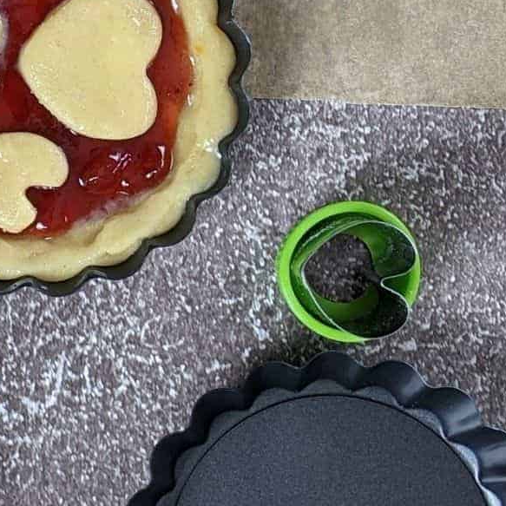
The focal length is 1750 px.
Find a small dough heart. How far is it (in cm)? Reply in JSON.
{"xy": [96, 63], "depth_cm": 41.0}
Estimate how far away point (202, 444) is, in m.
0.425
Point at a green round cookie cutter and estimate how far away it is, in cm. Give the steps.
Location: (384, 266)
Opposite edges: (305, 218), (402, 327)
Apparent size = √((402 - 305)² + (327 - 218)²) = 146 px
True size ≈ 3.6 cm
Distance = focal length × true size / apparent size = 1750 × 3.6 / 146 = 43.2 cm
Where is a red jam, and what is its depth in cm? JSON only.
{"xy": [13, 105], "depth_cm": 41.5}
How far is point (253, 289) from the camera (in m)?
0.443
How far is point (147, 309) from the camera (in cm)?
44.3
